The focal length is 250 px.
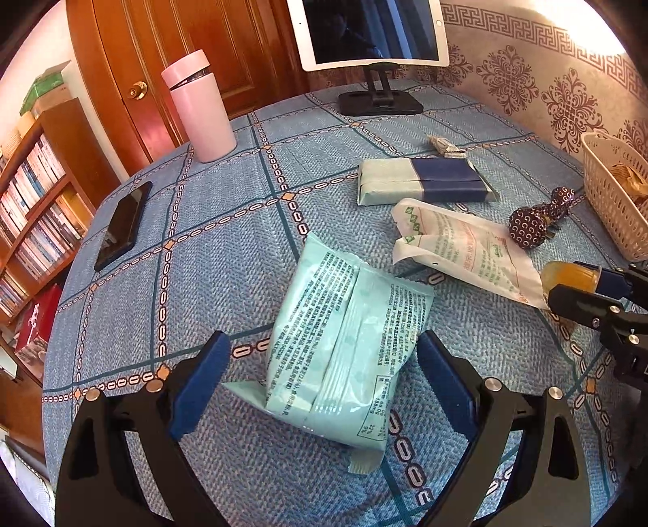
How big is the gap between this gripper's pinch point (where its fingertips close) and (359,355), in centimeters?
3.8

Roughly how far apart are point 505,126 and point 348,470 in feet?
1.492

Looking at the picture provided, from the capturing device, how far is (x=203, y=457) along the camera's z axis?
0.313 ft

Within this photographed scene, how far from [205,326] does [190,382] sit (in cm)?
8.3

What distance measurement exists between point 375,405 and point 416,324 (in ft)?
0.146

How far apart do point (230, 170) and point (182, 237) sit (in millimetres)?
111

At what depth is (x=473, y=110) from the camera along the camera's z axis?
308mm

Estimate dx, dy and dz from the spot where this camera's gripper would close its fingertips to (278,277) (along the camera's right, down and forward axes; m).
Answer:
(-0.028, -0.028, 0.031)

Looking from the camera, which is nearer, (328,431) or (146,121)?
(328,431)

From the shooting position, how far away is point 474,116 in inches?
11.62

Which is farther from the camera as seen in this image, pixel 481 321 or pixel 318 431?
pixel 481 321

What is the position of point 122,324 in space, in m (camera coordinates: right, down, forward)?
(-0.170, 0.049, 0.159)

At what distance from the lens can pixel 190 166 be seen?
320 mm

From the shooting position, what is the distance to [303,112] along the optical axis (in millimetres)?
370

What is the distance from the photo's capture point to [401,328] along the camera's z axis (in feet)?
0.356

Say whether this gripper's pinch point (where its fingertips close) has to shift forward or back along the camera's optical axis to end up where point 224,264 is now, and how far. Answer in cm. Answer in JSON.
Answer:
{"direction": "forward", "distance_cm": 4.8}

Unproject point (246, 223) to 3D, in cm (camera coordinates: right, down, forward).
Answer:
(-6.4, -3.6, 20.3)

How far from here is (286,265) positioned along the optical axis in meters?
0.169

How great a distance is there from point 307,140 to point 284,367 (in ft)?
0.919

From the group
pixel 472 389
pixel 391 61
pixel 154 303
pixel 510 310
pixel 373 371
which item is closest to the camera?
pixel 472 389

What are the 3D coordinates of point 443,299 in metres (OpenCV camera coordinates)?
(0.071, 0.019, 0.133)

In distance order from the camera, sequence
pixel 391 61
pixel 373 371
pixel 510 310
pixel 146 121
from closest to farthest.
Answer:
pixel 373 371 < pixel 510 310 < pixel 391 61 < pixel 146 121

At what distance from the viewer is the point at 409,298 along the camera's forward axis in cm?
12.1

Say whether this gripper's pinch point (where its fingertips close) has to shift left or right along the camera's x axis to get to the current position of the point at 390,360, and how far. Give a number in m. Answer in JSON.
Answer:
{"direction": "right", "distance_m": 0.029}

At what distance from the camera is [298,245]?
0.583ft

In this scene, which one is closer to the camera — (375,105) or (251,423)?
(251,423)

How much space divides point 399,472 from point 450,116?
0.424 m
